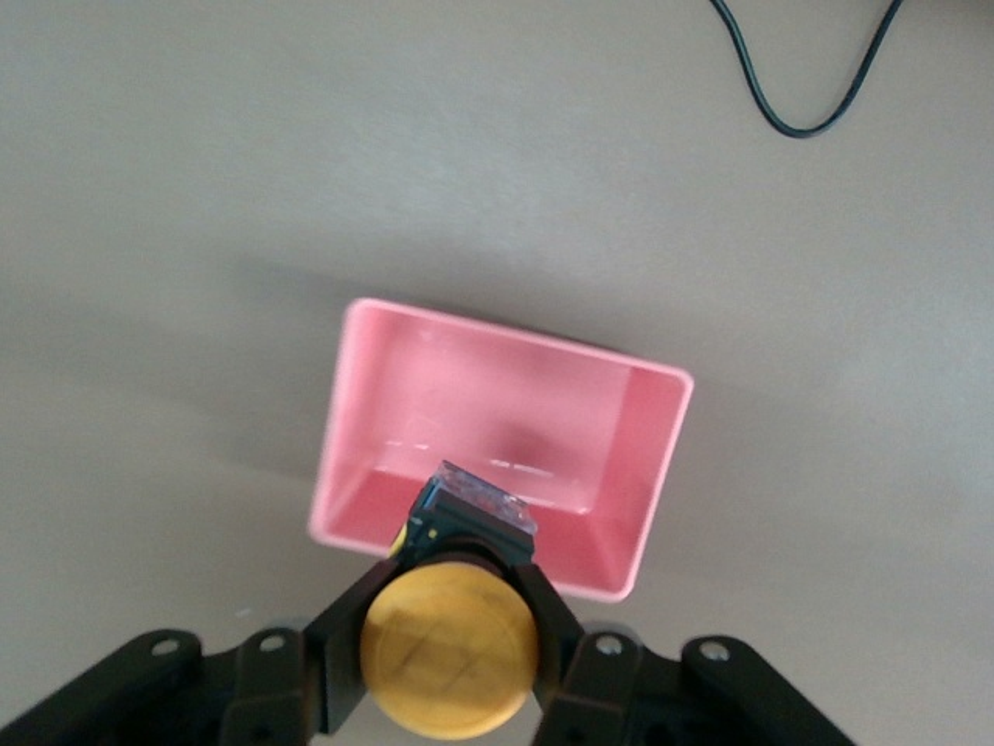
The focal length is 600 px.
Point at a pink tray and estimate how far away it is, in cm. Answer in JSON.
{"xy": [564, 423], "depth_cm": 32.4}
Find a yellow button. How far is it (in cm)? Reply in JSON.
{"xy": [451, 637], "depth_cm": 12.6}
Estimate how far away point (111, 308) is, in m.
0.309
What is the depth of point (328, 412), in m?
0.322
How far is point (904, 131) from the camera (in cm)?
29.6
